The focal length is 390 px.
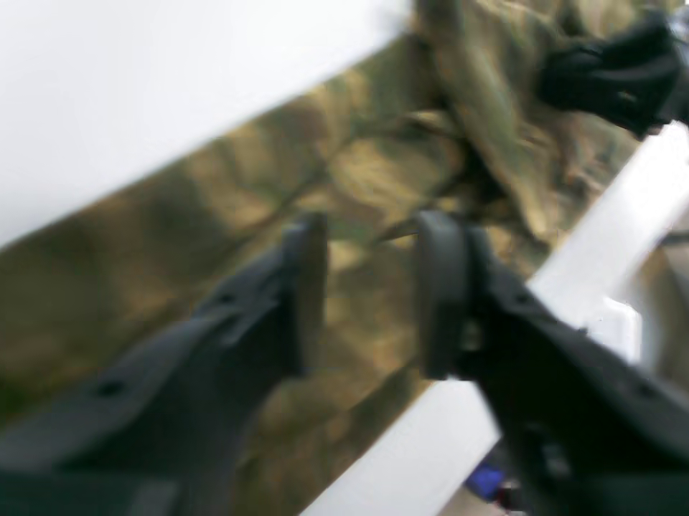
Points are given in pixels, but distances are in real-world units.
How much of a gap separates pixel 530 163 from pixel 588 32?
0.144m

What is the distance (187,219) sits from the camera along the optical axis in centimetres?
18.1

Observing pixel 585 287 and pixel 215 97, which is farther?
pixel 585 287

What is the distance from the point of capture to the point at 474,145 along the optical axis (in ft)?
0.796

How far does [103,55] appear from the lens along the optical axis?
18.3 cm

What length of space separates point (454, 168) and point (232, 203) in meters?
0.138

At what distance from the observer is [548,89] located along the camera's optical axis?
0.270 meters

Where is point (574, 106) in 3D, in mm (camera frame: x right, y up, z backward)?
(167, 110, -269)

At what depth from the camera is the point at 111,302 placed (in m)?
0.162

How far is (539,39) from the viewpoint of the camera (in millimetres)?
262

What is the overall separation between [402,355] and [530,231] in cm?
12.0

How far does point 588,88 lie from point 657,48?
0.046m

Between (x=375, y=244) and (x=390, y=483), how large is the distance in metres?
0.135

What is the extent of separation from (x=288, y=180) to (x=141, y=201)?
0.067 meters

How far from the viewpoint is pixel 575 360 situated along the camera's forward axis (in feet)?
0.201

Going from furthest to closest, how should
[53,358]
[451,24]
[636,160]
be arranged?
[636,160]
[451,24]
[53,358]

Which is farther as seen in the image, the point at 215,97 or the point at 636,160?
the point at 636,160

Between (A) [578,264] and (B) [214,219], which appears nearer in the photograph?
(B) [214,219]

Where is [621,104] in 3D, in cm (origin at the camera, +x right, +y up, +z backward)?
(19.0, 10.5, -24.9)

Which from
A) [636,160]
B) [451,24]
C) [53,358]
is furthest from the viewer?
[636,160]

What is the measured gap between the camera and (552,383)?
6.6 cm

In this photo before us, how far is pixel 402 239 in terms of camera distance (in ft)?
0.720

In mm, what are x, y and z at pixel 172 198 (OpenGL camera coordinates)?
(-75, 26, -180)
